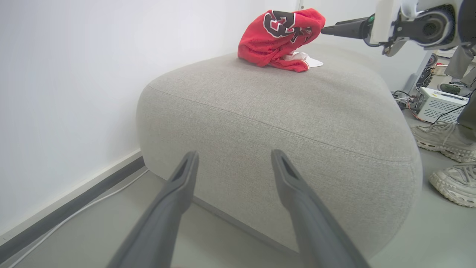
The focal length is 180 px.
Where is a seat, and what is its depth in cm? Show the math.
Location: (282, 111)
Opposite edges: (161, 75), (416, 198)
Span in the image = √((416 - 161)² + (198 - 75)²) = 283 px
Real span ≈ 48.8 cm
Depth = focal length · real span / span in the image = 180 · 48.8 / 283 = 31.0 cm
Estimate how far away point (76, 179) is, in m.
0.470
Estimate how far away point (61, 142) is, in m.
0.412
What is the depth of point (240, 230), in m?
0.482
